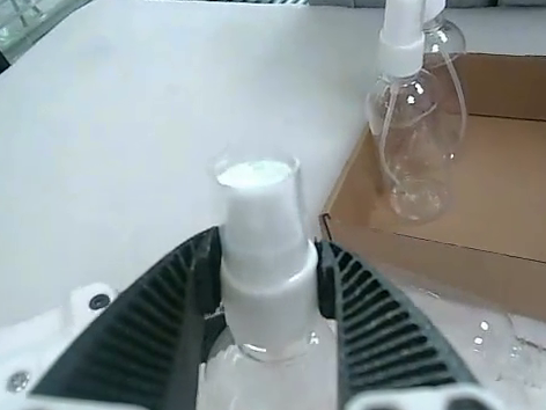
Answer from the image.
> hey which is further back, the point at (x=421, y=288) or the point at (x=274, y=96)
The point at (x=274, y=96).
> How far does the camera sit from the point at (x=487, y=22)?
About 42.9 centimetres.
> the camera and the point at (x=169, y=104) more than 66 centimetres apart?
Nope.
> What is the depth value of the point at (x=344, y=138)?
About 39.5 centimetres.
